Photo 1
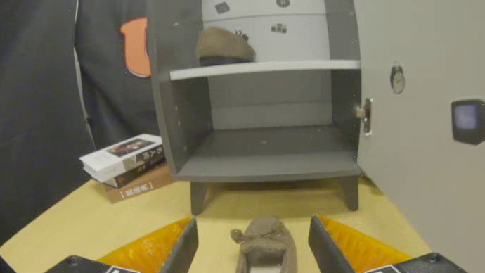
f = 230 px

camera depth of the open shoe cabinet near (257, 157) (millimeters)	413
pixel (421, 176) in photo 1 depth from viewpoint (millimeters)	160
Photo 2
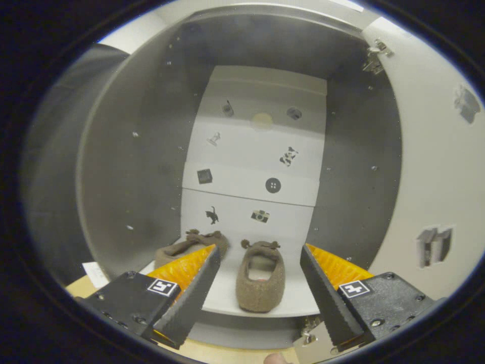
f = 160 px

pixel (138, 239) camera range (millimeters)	229
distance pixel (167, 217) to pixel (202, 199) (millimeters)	106
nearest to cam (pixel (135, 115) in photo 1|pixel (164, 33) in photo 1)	pixel (164, 33) in photo 1
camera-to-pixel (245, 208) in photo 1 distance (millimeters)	428
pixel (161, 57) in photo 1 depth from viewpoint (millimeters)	321
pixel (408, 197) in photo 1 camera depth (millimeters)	179
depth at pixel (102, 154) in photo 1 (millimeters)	536
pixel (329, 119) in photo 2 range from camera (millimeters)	349
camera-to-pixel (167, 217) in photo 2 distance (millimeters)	347
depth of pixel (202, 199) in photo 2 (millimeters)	408
